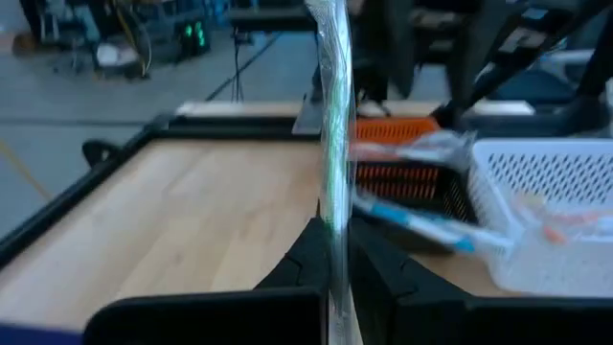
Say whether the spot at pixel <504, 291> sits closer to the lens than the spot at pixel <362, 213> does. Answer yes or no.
Yes
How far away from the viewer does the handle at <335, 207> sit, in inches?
Around 4.2 in
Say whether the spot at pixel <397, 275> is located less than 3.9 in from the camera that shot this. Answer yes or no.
Yes
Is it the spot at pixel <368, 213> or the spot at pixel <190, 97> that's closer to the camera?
The spot at pixel <368, 213>
